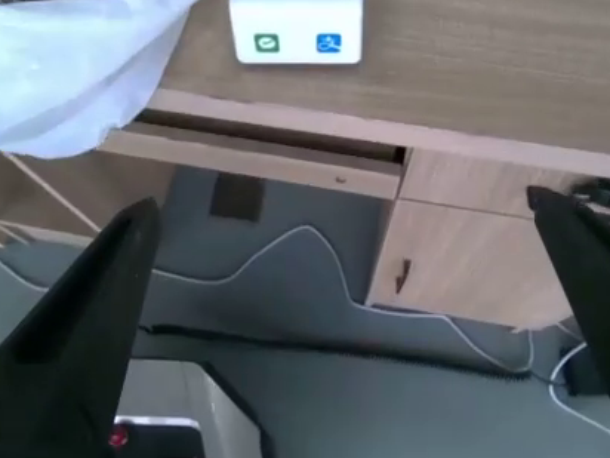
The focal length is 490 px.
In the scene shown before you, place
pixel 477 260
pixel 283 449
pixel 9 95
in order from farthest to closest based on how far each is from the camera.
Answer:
pixel 283 449
pixel 477 260
pixel 9 95

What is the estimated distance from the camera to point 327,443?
957 mm

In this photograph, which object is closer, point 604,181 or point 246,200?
point 604,181

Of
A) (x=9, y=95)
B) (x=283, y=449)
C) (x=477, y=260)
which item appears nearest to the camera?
(x=9, y=95)

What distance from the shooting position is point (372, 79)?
0.388 metres

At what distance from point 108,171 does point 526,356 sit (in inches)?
36.13

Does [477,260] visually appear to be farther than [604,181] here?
Yes

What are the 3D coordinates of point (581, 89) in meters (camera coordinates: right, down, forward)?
(0.218, -0.110, 0.377)

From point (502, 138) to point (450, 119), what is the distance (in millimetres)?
41

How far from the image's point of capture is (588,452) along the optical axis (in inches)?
37.94

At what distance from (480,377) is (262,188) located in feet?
2.120

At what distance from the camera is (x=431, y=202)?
0.499 metres

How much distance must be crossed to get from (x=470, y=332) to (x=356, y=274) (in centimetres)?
27.2

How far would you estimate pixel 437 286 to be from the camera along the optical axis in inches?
29.54

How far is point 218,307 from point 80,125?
0.726 metres

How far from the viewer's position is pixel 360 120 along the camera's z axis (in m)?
0.378

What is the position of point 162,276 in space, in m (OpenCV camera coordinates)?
(-0.323, 0.106, 1.085)

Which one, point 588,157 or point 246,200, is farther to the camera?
point 246,200

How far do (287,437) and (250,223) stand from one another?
0.473 meters

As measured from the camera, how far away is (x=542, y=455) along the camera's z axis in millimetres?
960

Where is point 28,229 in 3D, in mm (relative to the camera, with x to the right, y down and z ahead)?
(-587, -1, 1017)

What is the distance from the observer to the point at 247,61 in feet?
1.242

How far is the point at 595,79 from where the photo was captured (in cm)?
38.0
